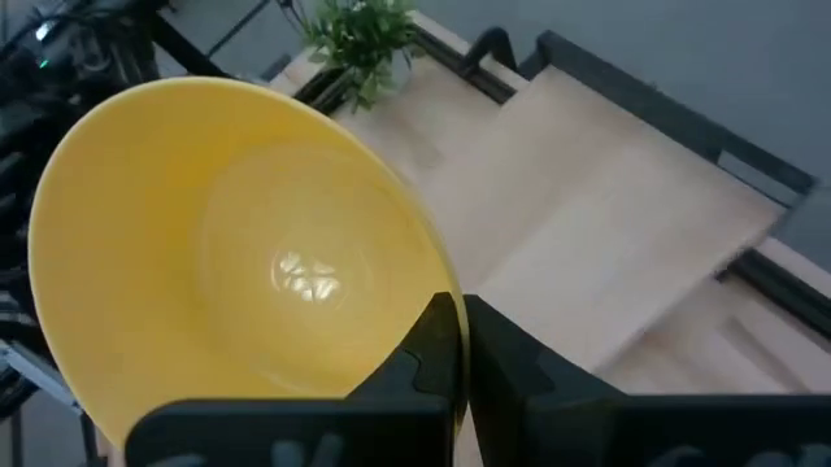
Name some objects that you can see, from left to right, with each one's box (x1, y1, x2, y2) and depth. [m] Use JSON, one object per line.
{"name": "green potted plant", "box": [303, 0, 422, 112], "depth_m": 0.533}
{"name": "light wooden board", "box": [422, 69, 780, 370], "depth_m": 0.289}
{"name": "light wooden board", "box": [599, 279, 831, 393], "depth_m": 0.352}

